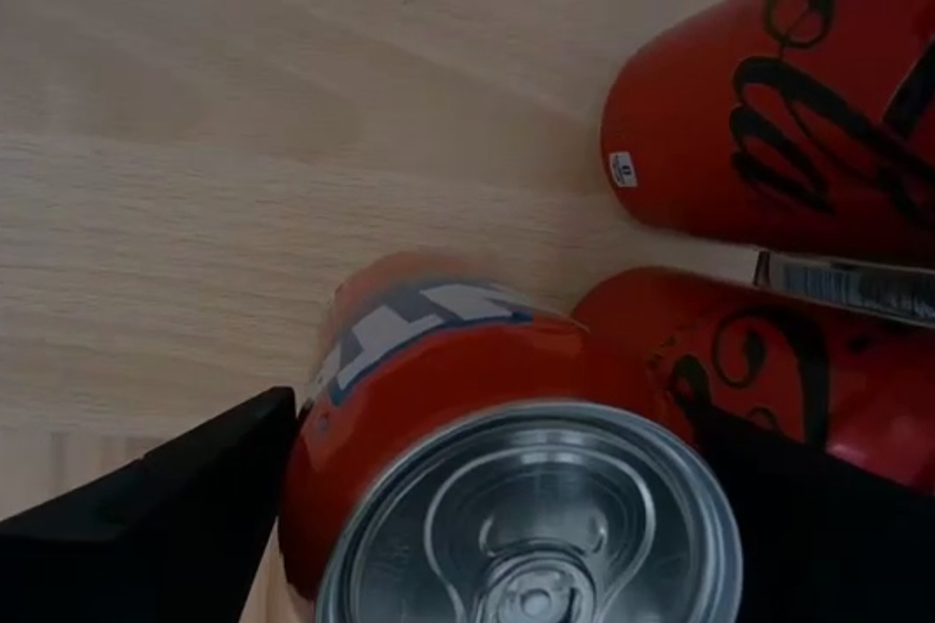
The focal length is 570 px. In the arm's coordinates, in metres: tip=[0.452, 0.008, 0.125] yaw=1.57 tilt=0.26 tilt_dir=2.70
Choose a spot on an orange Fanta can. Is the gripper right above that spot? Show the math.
Orange Fanta can: at (440, 377)
Where the gripper would land: (478, 417)
Gap right in the image ≈ -0.012 m
Gap up in the image ≈ 0.015 m
Image right, in the arm's axes = (cos(yaw), sin(yaw)) = (cos(1.57), sin(1.57)) = (0.001, 1.000)
Image up, in the arm's axes = (-sin(yaw), cos(yaw)) = (-1.000, 0.001)
Move = gap right × image right + gap up × image up = -0.012 × (0.001, 1.000) + 0.015 × (-1.000, 0.001) = (-0.015, -0.012) m
New position = tip + move = (0.452, 0.008) + (-0.015, -0.012) = (0.437, -0.004) m
Distance to move = √((-0.015)² + (-0.012)²) = 0.019 m
Lined up (within 0.02 m)? 0.019 < 0.02, so yes
